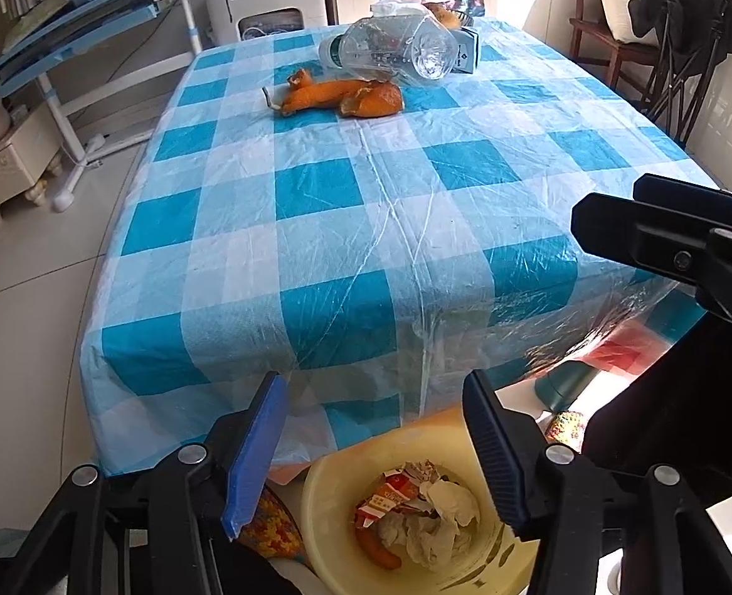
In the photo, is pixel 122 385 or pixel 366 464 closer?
pixel 122 385

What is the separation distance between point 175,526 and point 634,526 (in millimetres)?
91

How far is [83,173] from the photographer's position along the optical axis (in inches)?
44.32

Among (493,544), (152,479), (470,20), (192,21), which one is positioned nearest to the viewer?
(152,479)

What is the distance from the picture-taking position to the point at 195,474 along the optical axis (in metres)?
0.072

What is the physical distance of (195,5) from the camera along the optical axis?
2.899ft

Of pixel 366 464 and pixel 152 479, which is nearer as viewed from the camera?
pixel 152 479

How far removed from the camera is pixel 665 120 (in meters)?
0.973

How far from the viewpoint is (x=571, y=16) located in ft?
3.396

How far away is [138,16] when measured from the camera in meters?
0.636

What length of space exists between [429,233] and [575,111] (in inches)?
9.16

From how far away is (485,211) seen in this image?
22.5 cm

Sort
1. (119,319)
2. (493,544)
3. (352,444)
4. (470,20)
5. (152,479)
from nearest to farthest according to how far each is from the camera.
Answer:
(152,479) → (119,319) → (352,444) → (493,544) → (470,20)

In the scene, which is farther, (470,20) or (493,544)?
(470,20)

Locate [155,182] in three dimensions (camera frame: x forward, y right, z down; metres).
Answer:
(0.271, -0.171, -0.091)

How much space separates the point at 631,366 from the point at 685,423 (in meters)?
0.153

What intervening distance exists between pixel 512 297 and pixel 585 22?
1462 millimetres

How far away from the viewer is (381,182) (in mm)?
249

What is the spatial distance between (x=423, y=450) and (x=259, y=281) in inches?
14.10

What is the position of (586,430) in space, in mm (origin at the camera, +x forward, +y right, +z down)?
(402, 270, 167)

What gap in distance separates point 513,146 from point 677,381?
0.263 metres

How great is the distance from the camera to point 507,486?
0.074 meters

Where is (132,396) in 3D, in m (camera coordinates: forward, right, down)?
(0.209, -0.149, 0.065)
